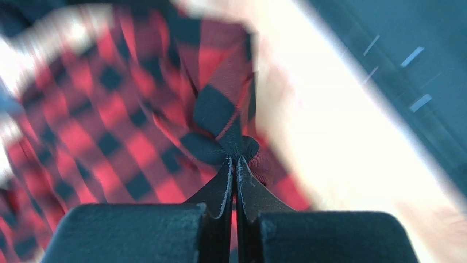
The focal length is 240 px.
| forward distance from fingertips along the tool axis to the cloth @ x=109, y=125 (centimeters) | 16 |
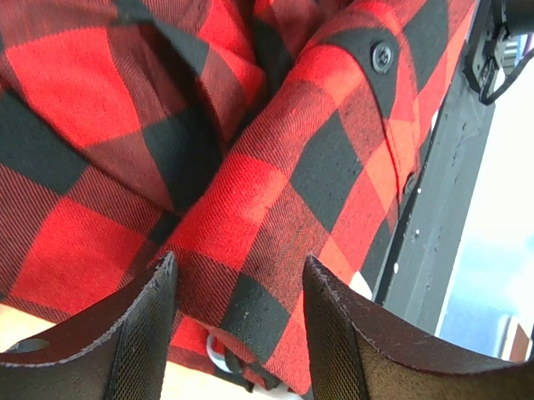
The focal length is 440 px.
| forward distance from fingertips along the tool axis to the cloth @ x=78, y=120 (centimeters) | 4 |
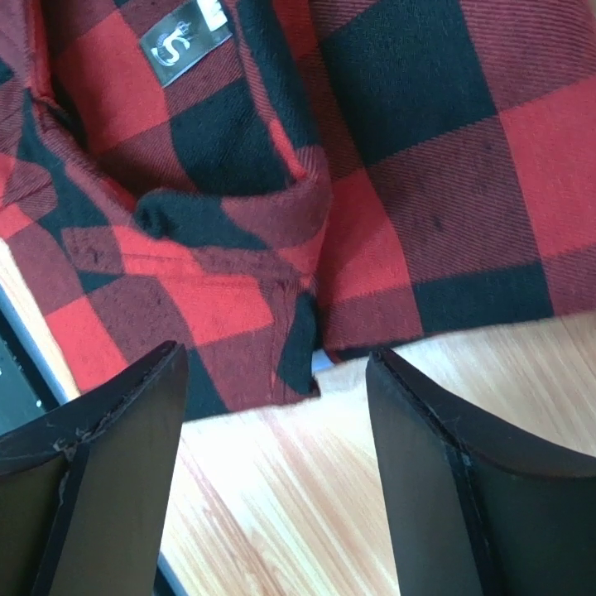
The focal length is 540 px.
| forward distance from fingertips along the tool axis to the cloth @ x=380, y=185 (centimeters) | 5 |
